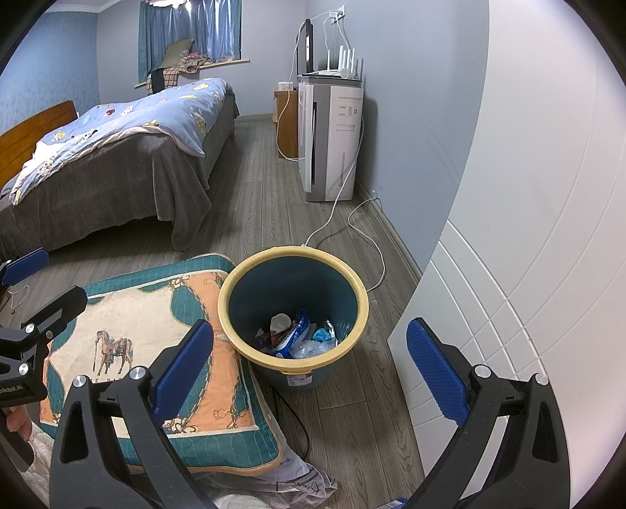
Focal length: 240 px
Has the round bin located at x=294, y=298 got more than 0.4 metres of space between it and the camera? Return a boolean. True
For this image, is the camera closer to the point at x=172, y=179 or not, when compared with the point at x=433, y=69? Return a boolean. False
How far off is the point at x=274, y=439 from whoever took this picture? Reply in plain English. The point at x=274, y=439 sits about 0.292 metres away.
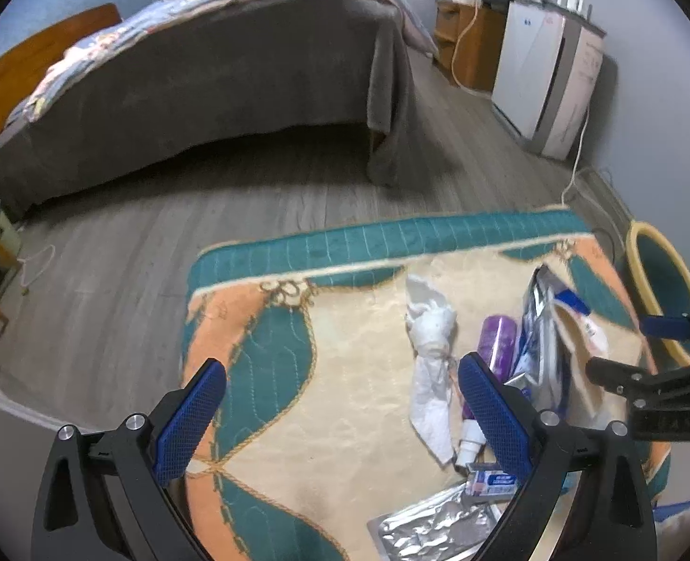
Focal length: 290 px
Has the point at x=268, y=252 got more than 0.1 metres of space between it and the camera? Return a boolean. True
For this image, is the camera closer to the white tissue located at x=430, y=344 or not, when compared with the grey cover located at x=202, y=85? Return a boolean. True
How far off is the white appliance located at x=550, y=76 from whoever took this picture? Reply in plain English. The white appliance located at x=550, y=76 sits about 0.574 metres away.
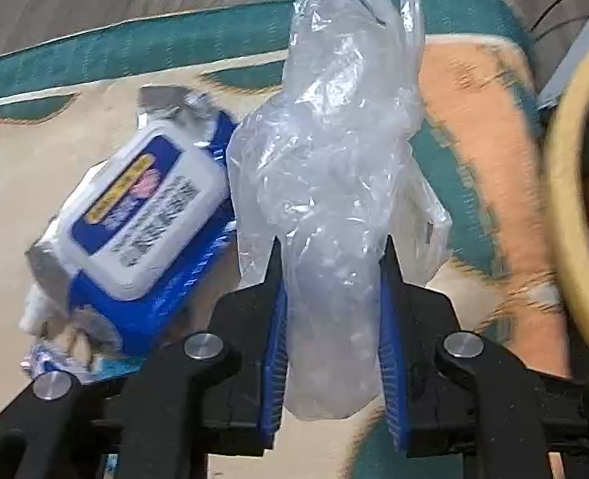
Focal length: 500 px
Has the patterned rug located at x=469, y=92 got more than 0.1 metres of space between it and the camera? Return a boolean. True
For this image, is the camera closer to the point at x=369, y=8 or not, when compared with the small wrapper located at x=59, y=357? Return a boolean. True
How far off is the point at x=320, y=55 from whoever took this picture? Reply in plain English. The point at x=320, y=55 sits about 0.118 metres away.
